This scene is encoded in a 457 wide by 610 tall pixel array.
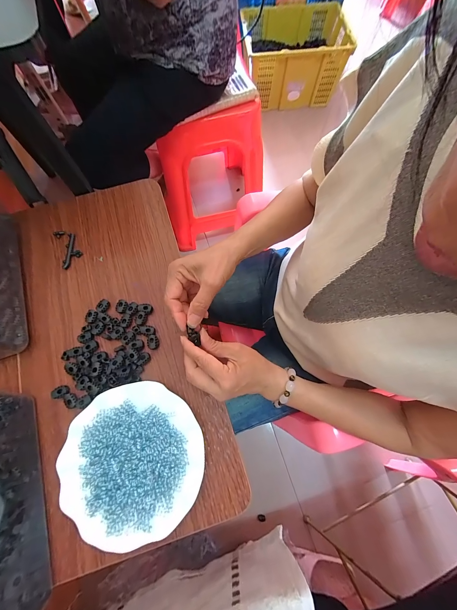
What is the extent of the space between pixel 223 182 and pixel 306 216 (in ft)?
2.98

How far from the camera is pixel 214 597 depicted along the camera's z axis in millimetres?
326

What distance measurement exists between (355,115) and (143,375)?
401 mm

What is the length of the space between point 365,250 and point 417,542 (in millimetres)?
923

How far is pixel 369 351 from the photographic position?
0.806 ft

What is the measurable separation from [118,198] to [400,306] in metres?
0.49

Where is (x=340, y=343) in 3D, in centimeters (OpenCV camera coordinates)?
(12.6, 4.4, 27.0)

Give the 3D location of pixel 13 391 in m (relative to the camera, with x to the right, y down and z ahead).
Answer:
(-0.324, 0.132, 0.352)

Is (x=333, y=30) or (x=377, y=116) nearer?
(x=377, y=116)

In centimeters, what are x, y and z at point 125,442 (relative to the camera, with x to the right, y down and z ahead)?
(-13.6, 18.3, 30.7)

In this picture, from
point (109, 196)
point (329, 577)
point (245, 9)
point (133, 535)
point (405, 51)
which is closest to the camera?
point (405, 51)

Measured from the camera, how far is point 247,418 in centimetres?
44.4

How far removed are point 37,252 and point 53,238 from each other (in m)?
0.04

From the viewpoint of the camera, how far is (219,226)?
943mm

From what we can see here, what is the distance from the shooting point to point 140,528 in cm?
27.7

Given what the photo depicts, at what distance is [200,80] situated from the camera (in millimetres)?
517

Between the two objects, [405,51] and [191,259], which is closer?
[405,51]

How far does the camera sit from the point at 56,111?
109.1 cm

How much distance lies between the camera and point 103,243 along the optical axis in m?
0.43

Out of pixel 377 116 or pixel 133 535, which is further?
pixel 133 535

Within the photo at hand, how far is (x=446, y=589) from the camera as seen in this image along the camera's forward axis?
15.62 inches

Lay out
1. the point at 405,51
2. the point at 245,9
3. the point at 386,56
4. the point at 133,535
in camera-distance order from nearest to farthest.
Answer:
the point at 405,51 < the point at 386,56 < the point at 133,535 < the point at 245,9

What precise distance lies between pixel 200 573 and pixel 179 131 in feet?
3.02
